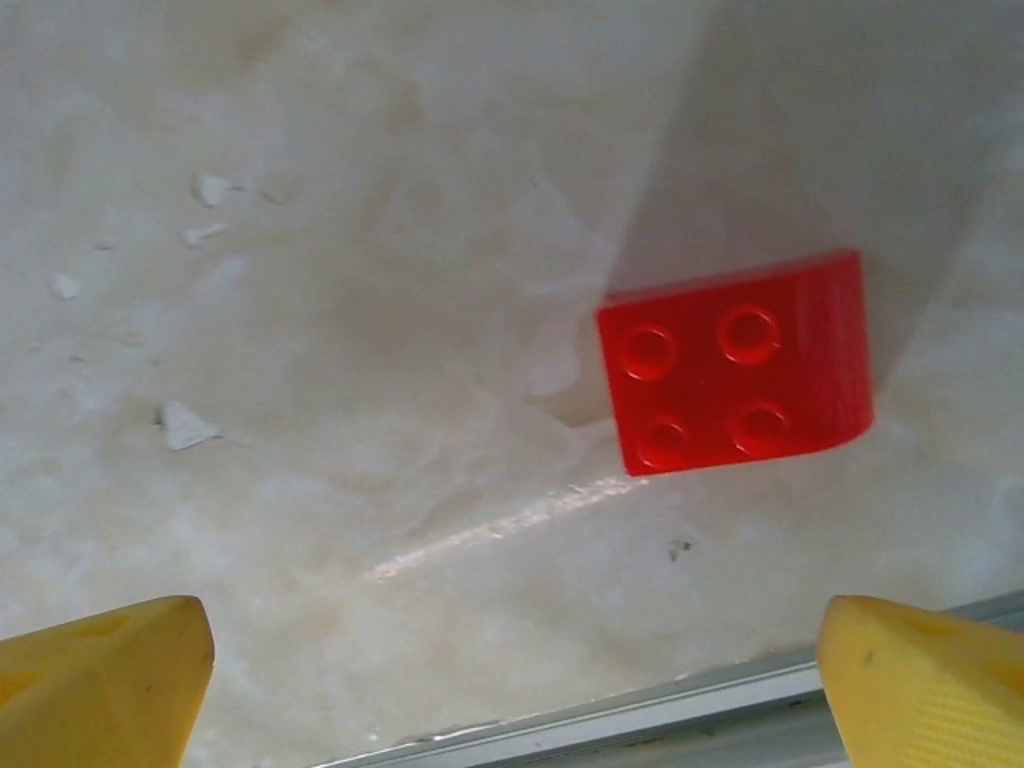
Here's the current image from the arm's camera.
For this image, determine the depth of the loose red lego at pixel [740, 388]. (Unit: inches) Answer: Approximately 4.2 in
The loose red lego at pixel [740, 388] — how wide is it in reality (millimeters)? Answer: Approximately 32 mm
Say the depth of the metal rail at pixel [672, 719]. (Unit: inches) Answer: Approximately 5.9 in
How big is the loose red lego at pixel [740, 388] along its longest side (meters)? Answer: Approximately 0.048 m
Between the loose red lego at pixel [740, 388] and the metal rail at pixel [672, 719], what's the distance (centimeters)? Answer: Approximately 9.0 cm
